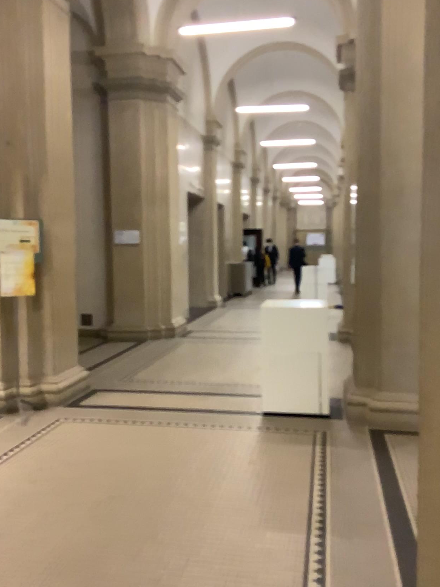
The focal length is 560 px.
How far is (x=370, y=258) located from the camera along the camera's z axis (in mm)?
4833

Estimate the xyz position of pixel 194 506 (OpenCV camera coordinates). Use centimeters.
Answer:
(-15, 124, 330)

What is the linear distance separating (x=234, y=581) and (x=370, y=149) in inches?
141

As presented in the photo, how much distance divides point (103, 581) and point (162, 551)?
13.2 inches

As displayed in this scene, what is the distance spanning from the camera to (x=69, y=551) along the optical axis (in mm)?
2842

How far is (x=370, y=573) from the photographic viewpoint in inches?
103

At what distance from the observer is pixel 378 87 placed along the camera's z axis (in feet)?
15.7

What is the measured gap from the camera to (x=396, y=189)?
4624 millimetres

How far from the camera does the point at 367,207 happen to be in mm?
4840

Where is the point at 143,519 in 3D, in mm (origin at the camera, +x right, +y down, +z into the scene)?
(-424, 1258, 3145)

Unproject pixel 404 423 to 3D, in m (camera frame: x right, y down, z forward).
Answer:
(1.49, 1.05, 4.50)

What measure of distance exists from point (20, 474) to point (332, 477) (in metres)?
2.06

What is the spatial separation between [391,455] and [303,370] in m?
1.16

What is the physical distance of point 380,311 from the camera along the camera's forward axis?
4.77 m

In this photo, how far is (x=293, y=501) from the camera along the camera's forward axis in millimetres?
3337

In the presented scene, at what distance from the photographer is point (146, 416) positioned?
16.3 feet
